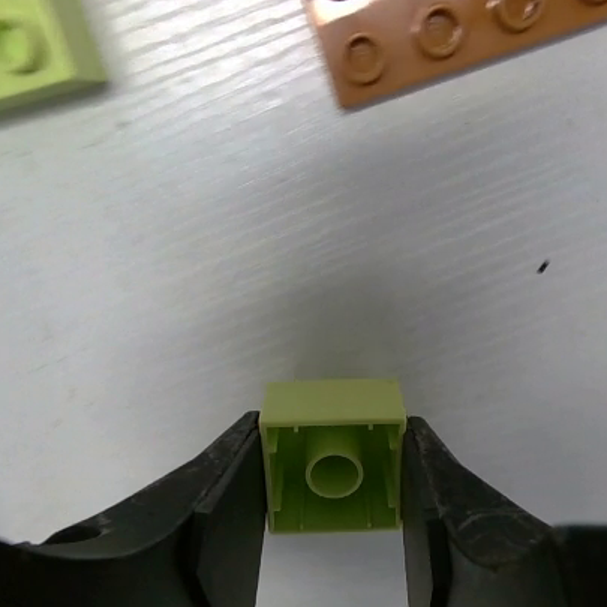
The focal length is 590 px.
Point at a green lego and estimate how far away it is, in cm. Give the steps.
Location: (333, 433)
Edges: (331, 381), (336, 530)
Span in pixels = sqrt((336 - 331)^2 + (530 - 381)^2) = 149 px
True span ≈ 3.6 cm
Depth = focal length * true span / span in pixels = 590 * 3.6 / 149 = 14.3 cm
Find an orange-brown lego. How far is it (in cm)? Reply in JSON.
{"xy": [387, 47], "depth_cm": 11.8}
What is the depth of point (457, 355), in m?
0.16
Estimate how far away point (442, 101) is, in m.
0.13
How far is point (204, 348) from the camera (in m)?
0.15
